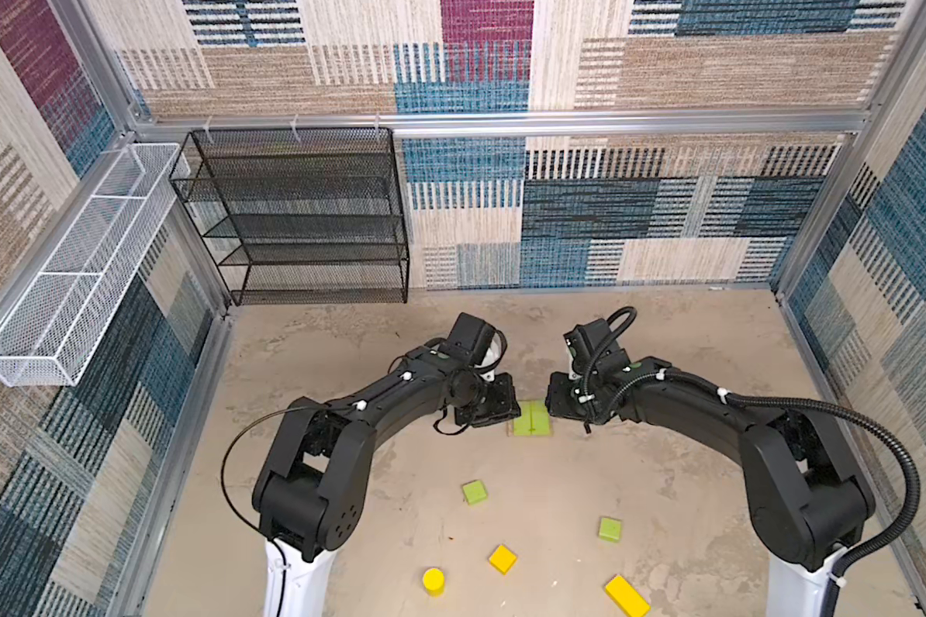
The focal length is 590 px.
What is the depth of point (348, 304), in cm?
122.0
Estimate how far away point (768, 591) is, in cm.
62.3
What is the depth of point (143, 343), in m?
0.994
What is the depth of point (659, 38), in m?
0.873
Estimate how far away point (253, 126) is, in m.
0.937
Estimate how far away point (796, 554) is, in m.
0.525
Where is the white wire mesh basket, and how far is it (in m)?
(64, 303), 0.753 m
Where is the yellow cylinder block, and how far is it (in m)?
(435, 582), 0.839 m
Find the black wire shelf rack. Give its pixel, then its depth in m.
(287, 218), 1.126 m
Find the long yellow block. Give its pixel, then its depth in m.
(619, 589), 0.846 m
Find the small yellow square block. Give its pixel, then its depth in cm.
(502, 559), 87.4 cm
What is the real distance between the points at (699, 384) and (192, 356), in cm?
96.1
